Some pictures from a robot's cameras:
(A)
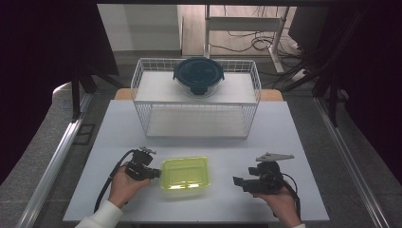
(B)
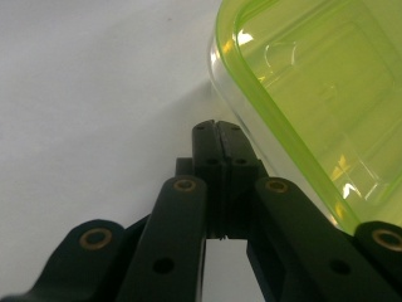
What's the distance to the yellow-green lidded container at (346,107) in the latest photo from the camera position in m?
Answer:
roughly 0.154 m
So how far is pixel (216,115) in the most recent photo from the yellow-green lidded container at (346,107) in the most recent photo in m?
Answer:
roughly 0.079 m
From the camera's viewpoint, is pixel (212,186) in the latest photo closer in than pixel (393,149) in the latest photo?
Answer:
yes
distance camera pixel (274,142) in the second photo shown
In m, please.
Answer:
roughly 0.132 m
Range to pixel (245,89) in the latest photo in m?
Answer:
roughly 0.129 m
